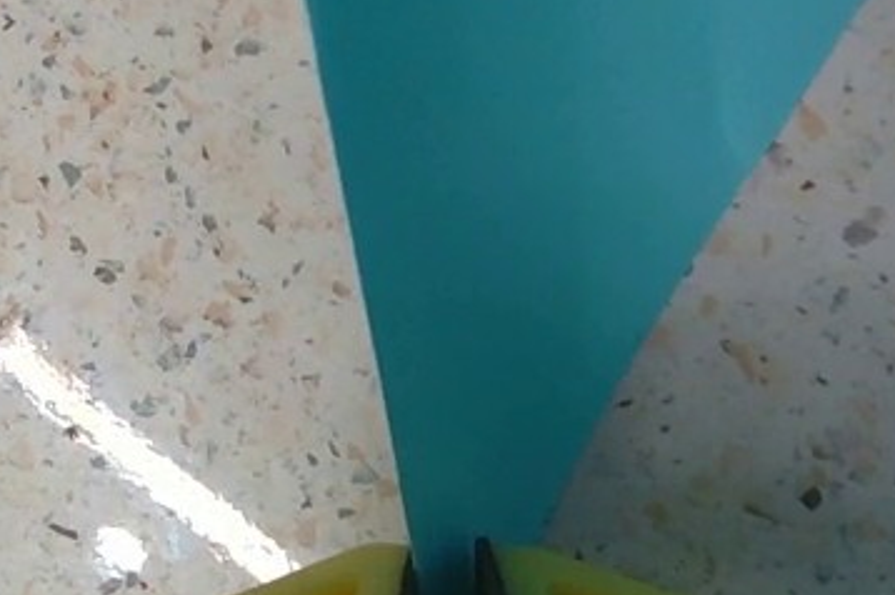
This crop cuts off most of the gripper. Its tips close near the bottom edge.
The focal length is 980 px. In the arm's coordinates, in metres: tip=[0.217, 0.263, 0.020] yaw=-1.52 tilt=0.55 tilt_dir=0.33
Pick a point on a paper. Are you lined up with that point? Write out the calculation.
Paper: pixel (558, 43)
Going straight down, the gripper lands at: (465, 567)
Error right in the image ≈ 0.011 m
Error up in the image ≈ 0.056 m
Image right, in the arm's axes = (cos(yaw), sin(yaw)) = (cos(-1.52), sin(-1.52)) = (0.051, -0.999)
Image up, in the arm's axes = (-sin(yaw), cos(yaw)) = (0.999, 0.051)
Move = error right × image right + error up × image up = 0.011 × (0.051, -0.999) + 0.056 × (0.999, 0.051) = (0.057, -0.008) m
Goal = tip + move = (0.217, 0.263) + (0.057, -0.008) = (0.274, 0.255) m
Distance to move = √(0.057² + (-0.008)²) = 0.058 m
Lined up (within 0.02 m)? 0.058 ≥ 0.02, so no
